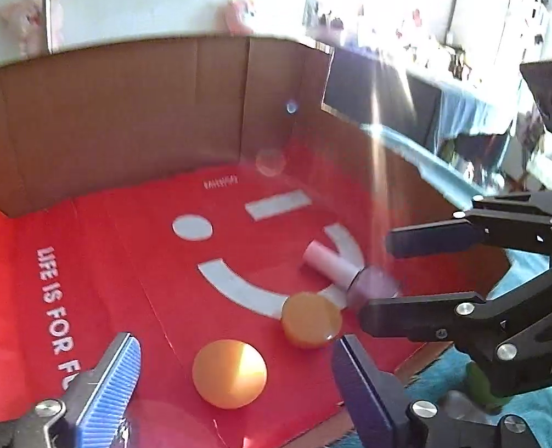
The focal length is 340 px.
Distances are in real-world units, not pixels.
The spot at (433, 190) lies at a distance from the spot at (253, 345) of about 18 centimeters.
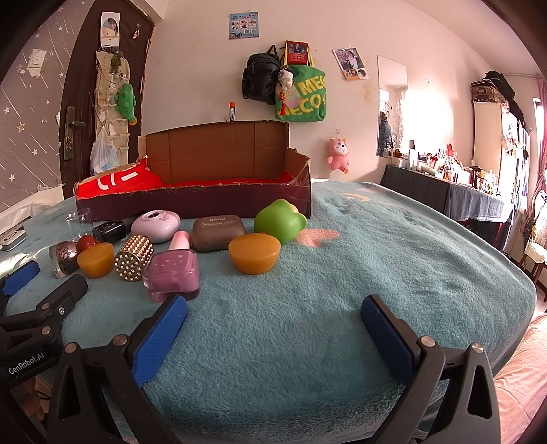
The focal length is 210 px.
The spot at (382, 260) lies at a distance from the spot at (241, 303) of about 12 centimeters.
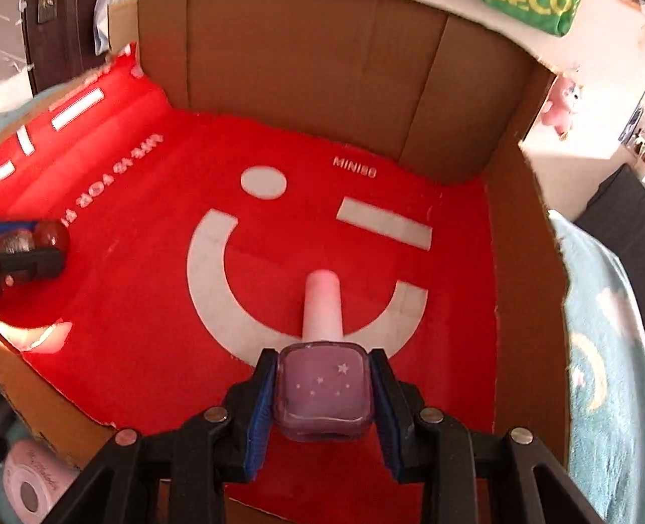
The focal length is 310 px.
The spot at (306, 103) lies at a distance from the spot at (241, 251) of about 14 centimeters.
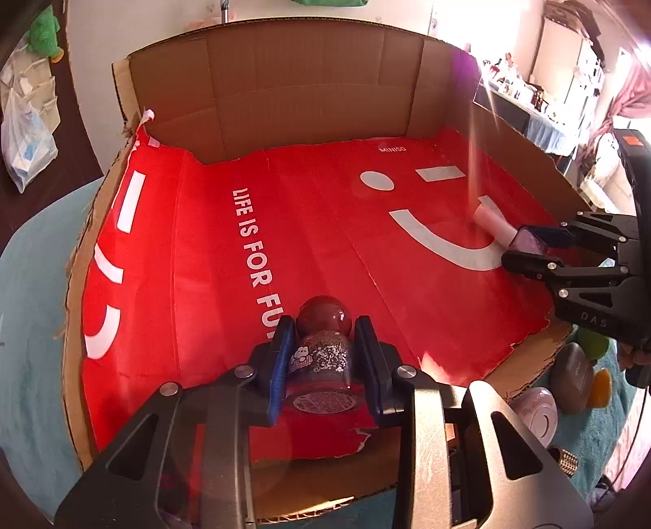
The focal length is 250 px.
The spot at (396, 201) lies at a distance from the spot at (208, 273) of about 15 centimeters.
